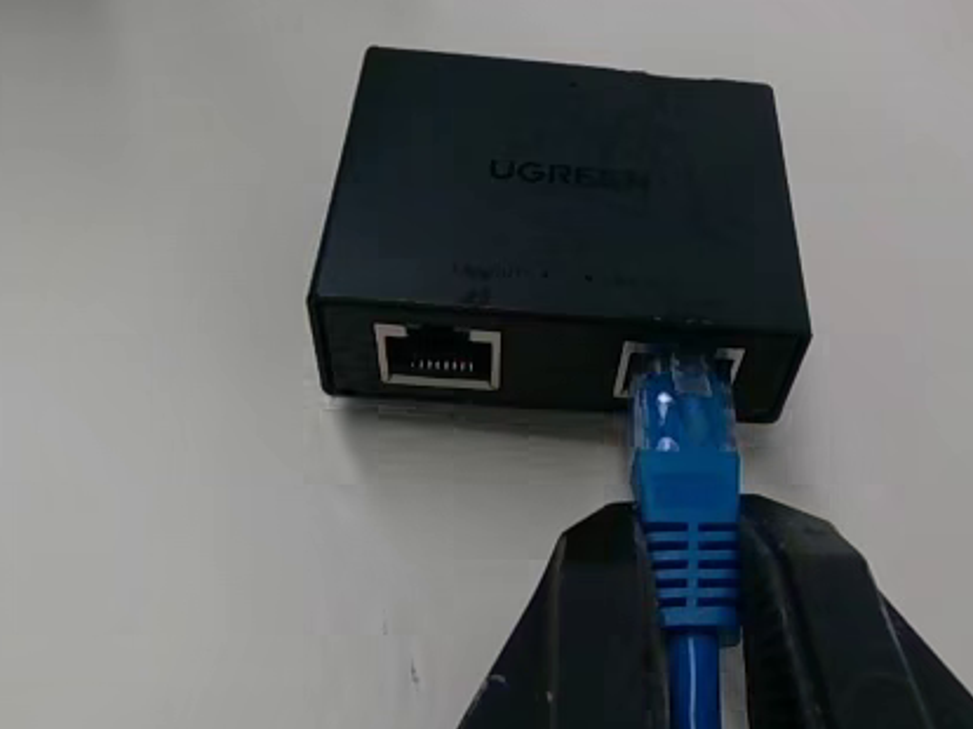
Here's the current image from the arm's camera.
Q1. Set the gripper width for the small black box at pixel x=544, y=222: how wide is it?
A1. 0.055 meters

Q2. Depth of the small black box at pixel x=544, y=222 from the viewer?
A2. 0.108 meters

